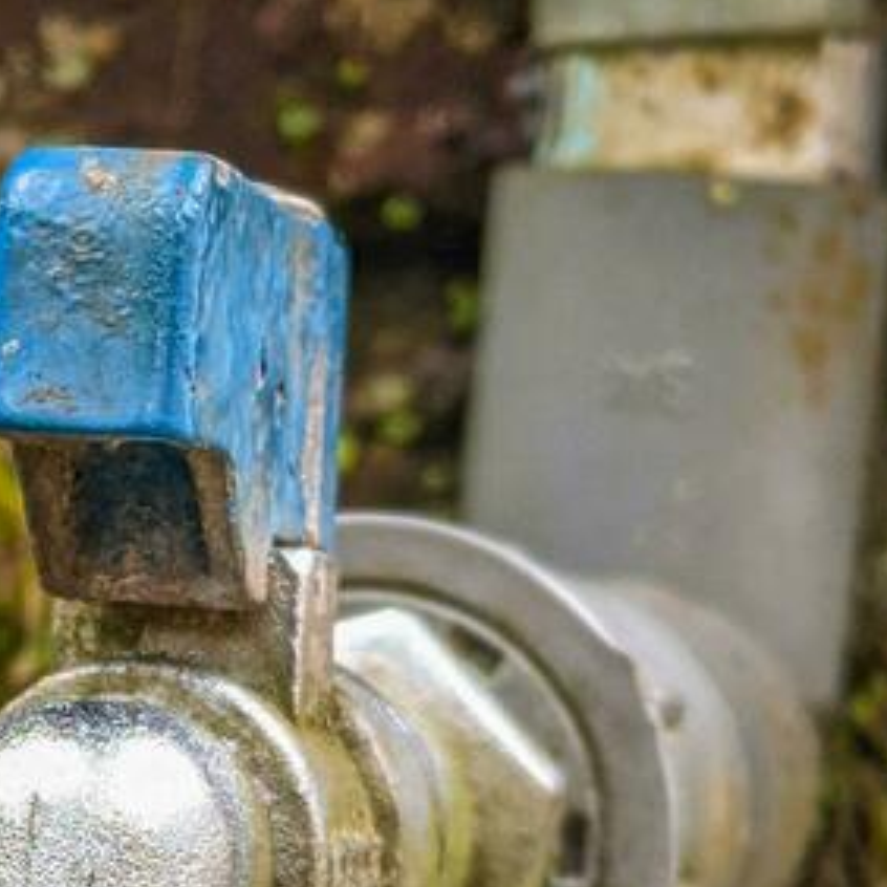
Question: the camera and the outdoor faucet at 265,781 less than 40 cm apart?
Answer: Yes

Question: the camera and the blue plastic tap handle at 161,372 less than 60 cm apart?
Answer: Yes

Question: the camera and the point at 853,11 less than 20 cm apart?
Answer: No

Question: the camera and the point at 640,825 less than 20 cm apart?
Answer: No

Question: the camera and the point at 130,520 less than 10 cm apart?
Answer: No

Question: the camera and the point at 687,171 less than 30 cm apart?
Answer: No

